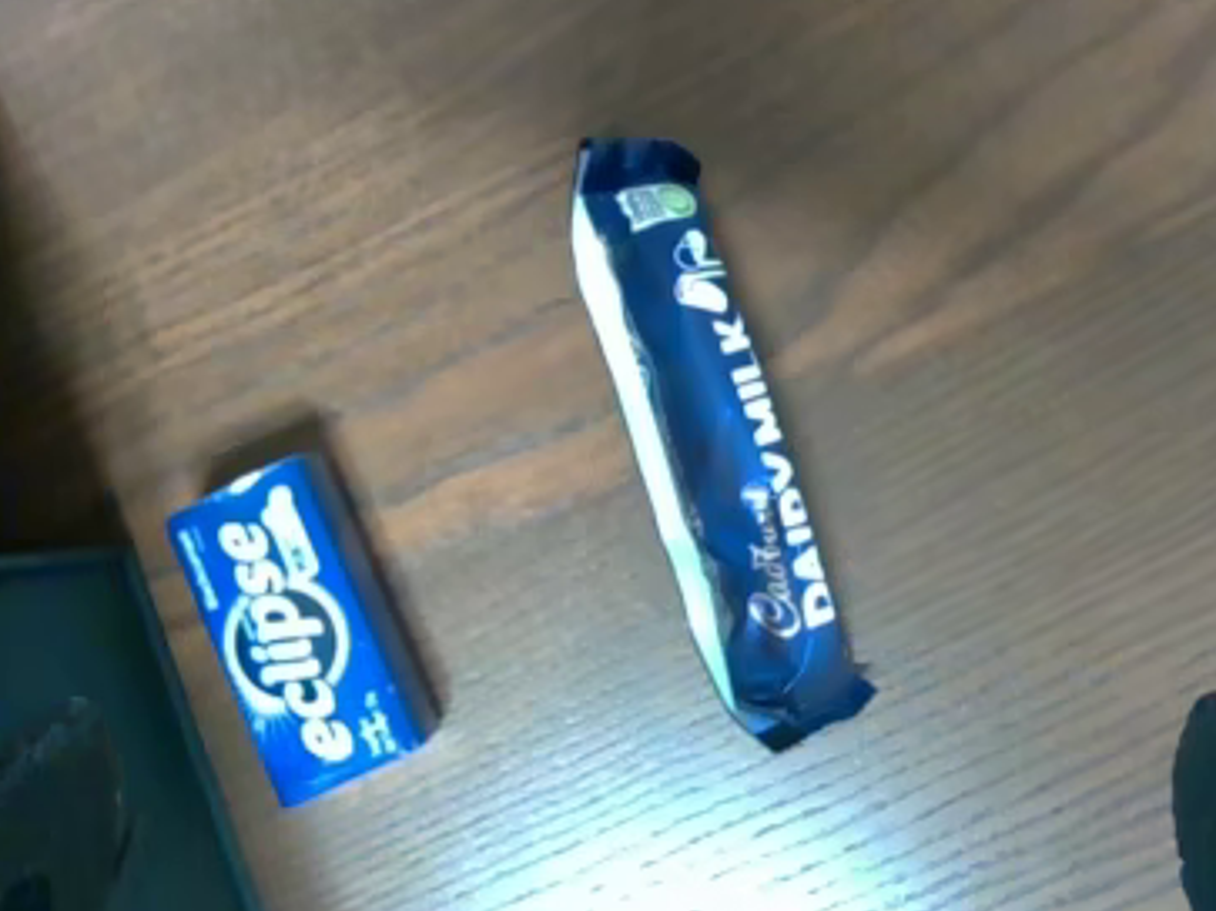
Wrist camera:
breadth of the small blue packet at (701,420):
0.035 m
